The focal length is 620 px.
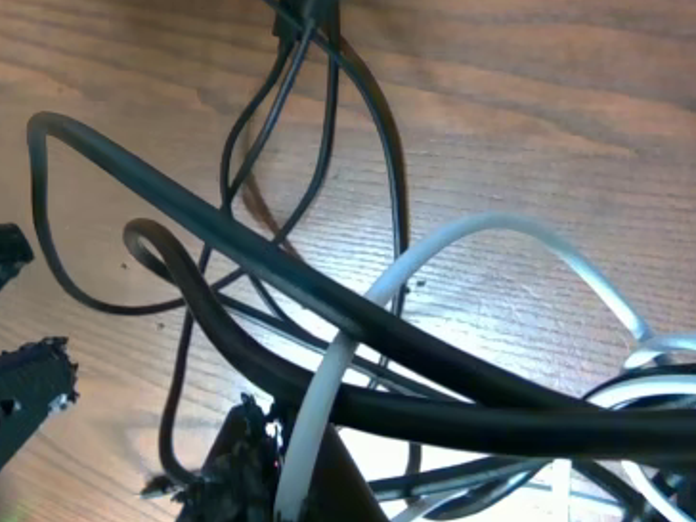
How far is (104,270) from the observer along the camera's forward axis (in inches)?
14.78

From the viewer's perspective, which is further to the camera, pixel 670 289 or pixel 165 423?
pixel 165 423

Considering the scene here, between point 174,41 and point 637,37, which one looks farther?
point 174,41

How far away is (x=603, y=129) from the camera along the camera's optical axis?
0.902 ft

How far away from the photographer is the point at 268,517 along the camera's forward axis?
66 mm

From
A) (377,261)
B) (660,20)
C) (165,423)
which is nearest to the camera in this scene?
(660,20)

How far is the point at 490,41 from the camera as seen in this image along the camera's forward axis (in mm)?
279

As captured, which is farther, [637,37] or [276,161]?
[276,161]

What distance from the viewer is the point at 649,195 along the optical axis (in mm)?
277

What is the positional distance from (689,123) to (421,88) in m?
0.107

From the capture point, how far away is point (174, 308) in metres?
0.366

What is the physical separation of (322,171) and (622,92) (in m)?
0.135

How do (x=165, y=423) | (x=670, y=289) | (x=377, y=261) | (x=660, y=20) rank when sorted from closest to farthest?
(x=660, y=20)
(x=670, y=289)
(x=377, y=261)
(x=165, y=423)

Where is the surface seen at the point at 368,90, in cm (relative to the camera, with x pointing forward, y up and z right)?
(29.8, 8.2, 0.9)

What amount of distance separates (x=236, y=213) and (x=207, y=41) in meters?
0.093

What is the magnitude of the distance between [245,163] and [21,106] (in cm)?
16.2

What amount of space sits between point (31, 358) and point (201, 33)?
8.86 inches

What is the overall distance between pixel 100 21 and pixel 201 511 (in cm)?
34.0

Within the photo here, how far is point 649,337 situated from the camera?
0.276 meters

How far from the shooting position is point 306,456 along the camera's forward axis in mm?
74

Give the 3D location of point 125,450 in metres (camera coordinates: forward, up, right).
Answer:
(0.407, -0.128, -0.151)

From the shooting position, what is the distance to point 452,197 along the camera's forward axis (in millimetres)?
301

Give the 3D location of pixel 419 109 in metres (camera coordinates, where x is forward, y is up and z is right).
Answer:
(0.295, 0.071, 0.032)
